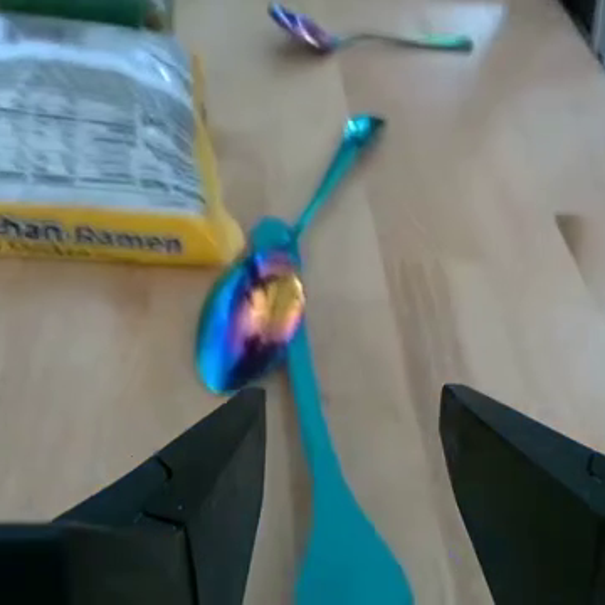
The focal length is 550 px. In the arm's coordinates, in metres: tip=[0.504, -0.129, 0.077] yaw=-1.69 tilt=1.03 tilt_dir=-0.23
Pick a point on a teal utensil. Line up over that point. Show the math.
Teal utensil: pixel (320, 454)
Spot straight below the gripper: (289, 517)
Error right in the image ≈ 0.010 m
Error up in the image ≈ 0.019 m
Image right, in the arm's axes = (cos(yaw), sin(yaw)) = (cos(-1.69), sin(-1.69)) = (-0.119, -0.993)
Image up, in the arm's axes = (-sin(yaw), cos(yaw)) = (0.993, -0.119)
Move = error right × image right + error up × image up = 0.010 × (-0.119, -0.993) + 0.019 × (0.993, -0.119) = (0.018, -0.012) m
New position = tip + move = (0.504, -0.129) + (0.018, -0.012) = (0.522, -0.141) m
Distance to move = √(0.018² + (-0.012)²) = 0.022 m
Lined up to begin with (within 0.02 m)? 0.022 ≥ 0.02, so no
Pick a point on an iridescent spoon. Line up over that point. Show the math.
Iridescent spoon: pixel (252, 320)
Spot straight below the gripper: (289, 517)
Error right in the image ≈ -0.016 m
Error up in the image ≈ 0.057 m
Image right, in the arm's axes = (cos(yaw), sin(yaw)) = (cos(-1.69), sin(-1.69)) = (-0.119, -0.993)
Image up, in the arm's axes = (-sin(yaw), cos(yaw)) = (0.993, -0.119)
Move = error right × image right + error up × image up = -0.016 × (-0.119, -0.993) + 0.057 × (0.993, -0.119) = (0.059, 0.009) m
New position = tip + move = (0.504, -0.129) + (0.059, 0.009) = (0.563, -0.120) m
Distance to move = √(0.059² + 0.009²) = 0.060 m
Lined up to begin with (within 0.02 m)? 0.060 ≥ 0.02, so no
